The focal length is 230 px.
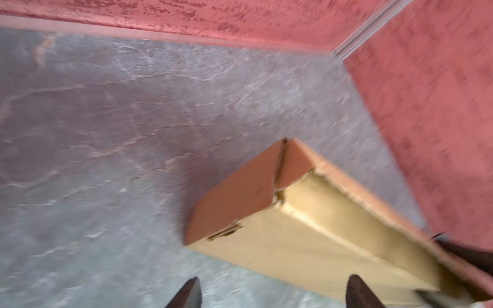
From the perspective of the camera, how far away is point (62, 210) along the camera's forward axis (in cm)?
22.1

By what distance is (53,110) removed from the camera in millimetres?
248

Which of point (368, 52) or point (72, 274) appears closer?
point (72, 274)

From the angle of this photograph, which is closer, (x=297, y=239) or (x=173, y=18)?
(x=297, y=239)

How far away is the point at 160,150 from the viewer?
28.7 cm

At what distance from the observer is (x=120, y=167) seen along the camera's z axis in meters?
0.26

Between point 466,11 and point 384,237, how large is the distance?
2.139 ft

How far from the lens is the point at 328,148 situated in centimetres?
48.0

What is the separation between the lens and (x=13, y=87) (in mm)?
239

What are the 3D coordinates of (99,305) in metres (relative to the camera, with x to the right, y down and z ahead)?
(-0.119, 0.117, 0.209)

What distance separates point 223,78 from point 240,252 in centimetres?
25.7

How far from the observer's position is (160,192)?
26.9cm

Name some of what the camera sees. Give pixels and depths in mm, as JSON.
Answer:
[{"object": "box", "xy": [303, 237], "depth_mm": 171}]

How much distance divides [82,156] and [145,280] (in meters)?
0.12

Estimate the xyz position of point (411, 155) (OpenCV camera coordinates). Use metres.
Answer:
(0.504, 0.005, 0.663)

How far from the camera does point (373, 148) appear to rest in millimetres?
594

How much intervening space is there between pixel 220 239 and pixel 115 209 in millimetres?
106

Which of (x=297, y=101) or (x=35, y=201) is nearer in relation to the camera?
(x=35, y=201)
